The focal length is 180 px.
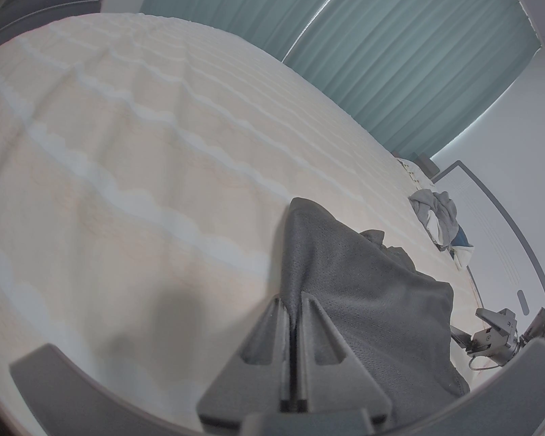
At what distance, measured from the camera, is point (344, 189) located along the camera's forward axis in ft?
0.779

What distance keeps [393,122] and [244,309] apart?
6.019 ft

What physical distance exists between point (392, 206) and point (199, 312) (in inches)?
16.11

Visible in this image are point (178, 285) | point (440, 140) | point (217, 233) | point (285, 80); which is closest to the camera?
point (178, 285)

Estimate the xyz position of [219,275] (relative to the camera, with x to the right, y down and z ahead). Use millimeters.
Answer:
(-29, 31, 91)

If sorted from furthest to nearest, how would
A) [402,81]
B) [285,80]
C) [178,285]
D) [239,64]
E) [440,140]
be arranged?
[440,140], [402,81], [285,80], [239,64], [178,285]

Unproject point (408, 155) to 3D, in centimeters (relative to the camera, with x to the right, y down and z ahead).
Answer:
(139.6, -63.4, 142.0)

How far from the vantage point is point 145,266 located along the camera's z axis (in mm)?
73

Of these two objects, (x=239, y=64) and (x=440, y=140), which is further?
(x=440, y=140)

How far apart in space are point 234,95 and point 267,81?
0.218 metres

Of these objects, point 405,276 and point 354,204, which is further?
point 354,204

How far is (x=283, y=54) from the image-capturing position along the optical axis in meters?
1.054

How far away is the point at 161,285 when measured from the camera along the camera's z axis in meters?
0.072

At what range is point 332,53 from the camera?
96.8 cm

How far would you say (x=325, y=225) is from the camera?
136 mm

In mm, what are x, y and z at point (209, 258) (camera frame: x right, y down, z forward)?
(-34, 22, 93)

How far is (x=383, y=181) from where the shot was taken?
0.422m

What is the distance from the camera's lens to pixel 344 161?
1.011ft

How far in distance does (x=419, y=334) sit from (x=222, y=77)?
1.467 ft

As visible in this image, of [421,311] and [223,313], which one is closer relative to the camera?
[223,313]

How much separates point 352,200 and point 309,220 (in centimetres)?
13.6

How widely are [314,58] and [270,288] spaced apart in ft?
5.315

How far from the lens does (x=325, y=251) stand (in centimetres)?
12.7
